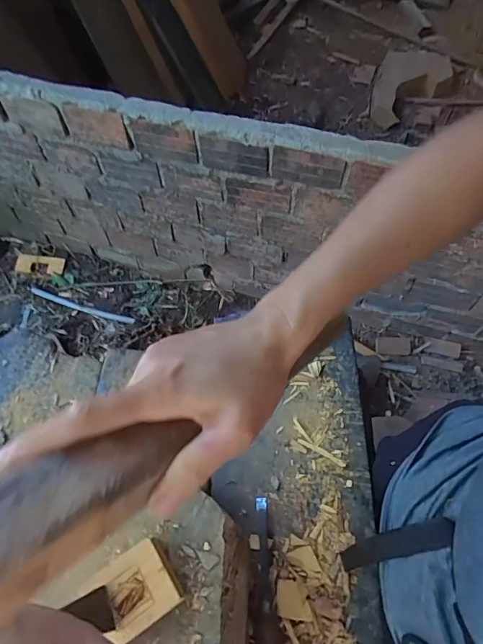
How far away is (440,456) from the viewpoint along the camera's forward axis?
0.405 m

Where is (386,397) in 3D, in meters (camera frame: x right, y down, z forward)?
(0.452, 0.235, 1.329)

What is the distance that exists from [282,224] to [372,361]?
0.495 m

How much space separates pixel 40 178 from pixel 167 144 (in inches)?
20.03

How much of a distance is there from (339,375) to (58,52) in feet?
5.224

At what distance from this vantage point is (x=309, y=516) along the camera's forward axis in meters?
0.617

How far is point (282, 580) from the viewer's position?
22.76 inches

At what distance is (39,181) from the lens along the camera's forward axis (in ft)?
4.385

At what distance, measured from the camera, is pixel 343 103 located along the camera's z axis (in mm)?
1896

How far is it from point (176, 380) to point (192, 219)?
110.5 centimetres

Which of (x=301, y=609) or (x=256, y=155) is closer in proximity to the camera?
(x=301, y=609)

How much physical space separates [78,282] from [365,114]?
4.475 feet

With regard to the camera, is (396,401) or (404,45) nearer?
(396,401)

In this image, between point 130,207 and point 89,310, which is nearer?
point 130,207

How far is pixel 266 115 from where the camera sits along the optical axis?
1970 mm

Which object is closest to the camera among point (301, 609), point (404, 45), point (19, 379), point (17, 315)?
point (301, 609)

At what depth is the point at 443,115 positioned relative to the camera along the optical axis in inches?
68.54

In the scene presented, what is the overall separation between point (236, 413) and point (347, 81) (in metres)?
2.149

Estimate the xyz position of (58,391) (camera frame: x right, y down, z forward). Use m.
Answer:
(-0.321, 0.122, 0.750)

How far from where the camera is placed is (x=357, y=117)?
181.8 centimetres

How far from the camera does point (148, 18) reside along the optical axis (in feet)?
5.171

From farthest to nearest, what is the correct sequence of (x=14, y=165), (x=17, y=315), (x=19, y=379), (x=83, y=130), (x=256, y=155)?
(x=17, y=315) → (x=14, y=165) → (x=83, y=130) → (x=256, y=155) → (x=19, y=379)

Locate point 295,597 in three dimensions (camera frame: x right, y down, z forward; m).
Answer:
(0.071, 0.366, 0.567)
